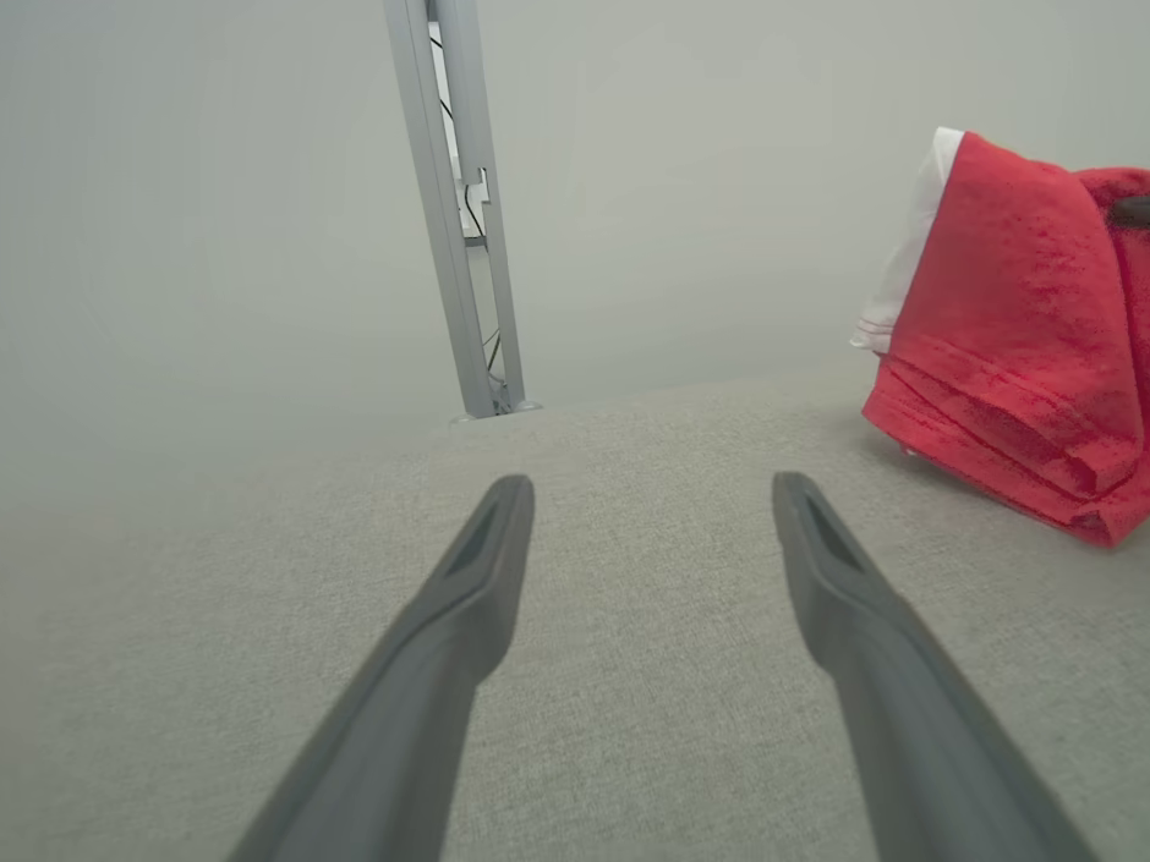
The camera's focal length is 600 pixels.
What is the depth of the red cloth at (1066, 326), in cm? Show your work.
Real size ≈ 15.6 cm
Opposite edges: (982, 488), (1147, 171)
Apparent size = √((1147 − 982)² + (488 − 171)²) = 357 px
Depth = focal length × real size ÷ apparent size = 600 × 15.6 ÷ 357 = 26.2 cm
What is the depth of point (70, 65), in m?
0.438
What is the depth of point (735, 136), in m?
0.646
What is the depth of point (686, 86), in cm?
60.8
